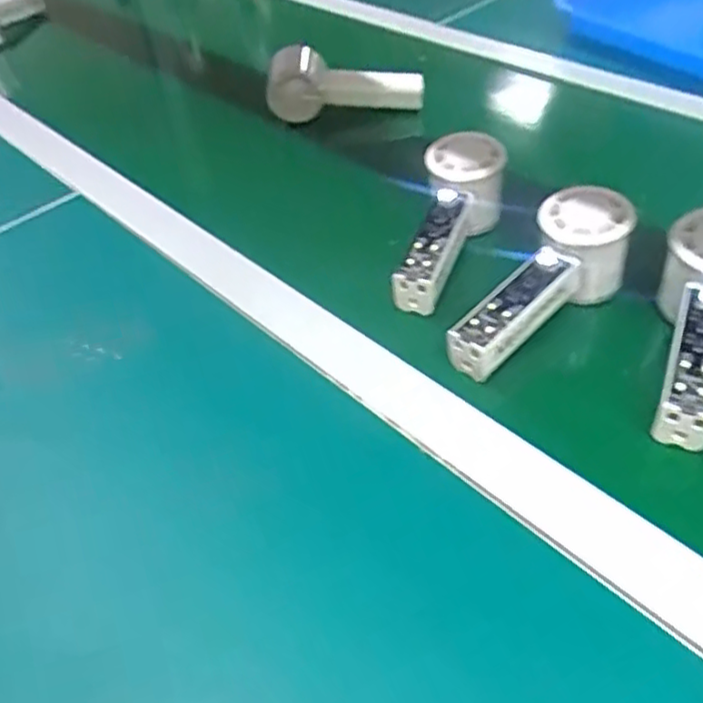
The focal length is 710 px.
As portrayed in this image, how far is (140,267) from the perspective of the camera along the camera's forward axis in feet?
1.85

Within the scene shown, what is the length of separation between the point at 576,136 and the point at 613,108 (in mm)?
82

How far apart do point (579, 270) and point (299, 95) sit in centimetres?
44.6

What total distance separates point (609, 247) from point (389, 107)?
51.1 cm

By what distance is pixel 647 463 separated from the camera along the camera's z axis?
39.9 centimetres

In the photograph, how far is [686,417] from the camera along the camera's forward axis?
37.1 cm

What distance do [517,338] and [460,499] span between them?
111 mm

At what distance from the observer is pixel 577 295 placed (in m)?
0.47

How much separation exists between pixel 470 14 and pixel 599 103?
0.26m

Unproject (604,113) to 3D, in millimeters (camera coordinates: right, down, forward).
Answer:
(399, -375, 1122)

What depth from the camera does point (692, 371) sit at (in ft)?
1.27

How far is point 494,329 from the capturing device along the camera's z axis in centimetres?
42.5

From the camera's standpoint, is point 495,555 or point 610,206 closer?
point 495,555

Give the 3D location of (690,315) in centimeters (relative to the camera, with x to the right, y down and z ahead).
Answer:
(19.7, -2.1, 41.2)

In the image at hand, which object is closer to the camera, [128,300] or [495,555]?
[495,555]

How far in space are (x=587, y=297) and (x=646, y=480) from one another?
13.3cm

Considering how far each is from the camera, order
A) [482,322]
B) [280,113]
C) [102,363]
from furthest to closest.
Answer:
[280,113] → [102,363] → [482,322]

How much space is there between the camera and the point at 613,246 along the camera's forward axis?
18.11 inches

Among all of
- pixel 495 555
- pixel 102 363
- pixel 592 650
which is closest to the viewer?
pixel 592 650

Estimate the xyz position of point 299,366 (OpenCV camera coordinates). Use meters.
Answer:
(-0.034, 0.010, 0.457)

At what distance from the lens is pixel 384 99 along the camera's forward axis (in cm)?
89.9

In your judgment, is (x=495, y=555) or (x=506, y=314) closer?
(x=495, y=555)

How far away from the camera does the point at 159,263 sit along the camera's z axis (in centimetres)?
54.5
